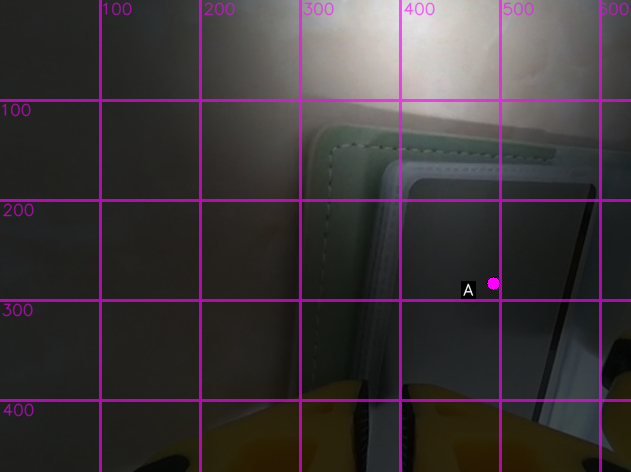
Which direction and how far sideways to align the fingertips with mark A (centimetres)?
2.5 cm right
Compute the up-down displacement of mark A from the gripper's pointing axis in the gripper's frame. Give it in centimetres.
0.9 cm up
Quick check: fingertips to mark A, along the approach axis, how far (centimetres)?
2.9 cm
